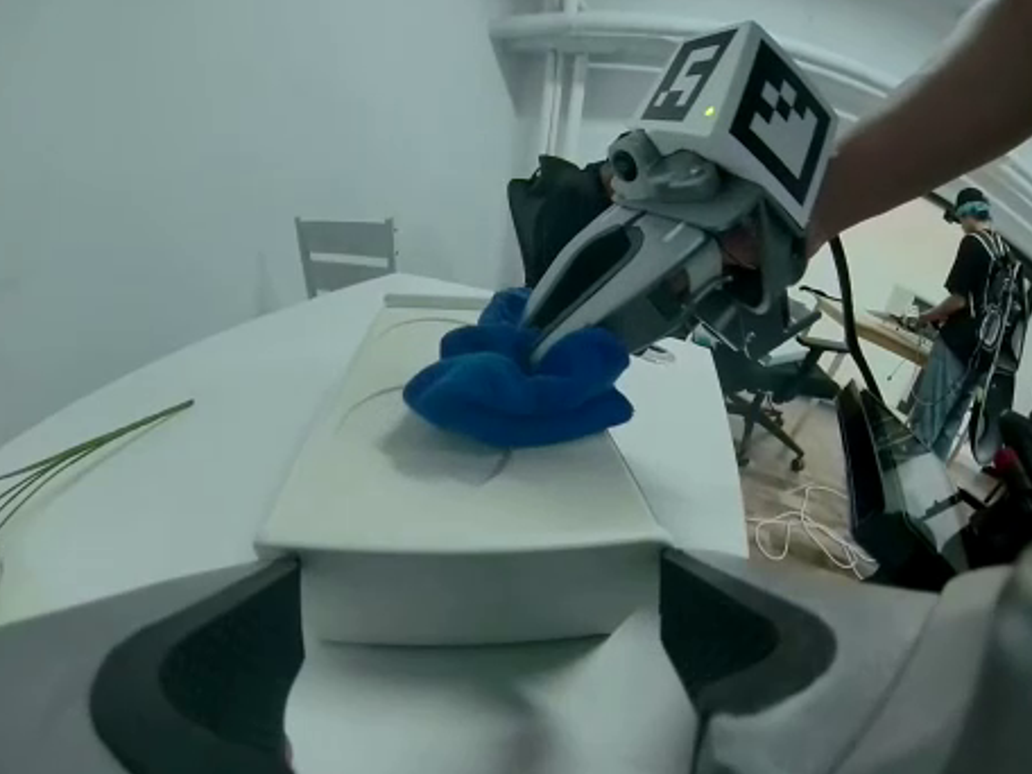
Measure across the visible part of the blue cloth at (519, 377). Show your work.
Physical size ≈ 9.0 cm
Edges: (444, 338), (610, 425)
Apparent size = √((610 − 444)² + (425 − 338)²) = 187 px
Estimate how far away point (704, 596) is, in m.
0.057
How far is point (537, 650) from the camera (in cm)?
13.6
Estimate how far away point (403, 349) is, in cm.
21.6
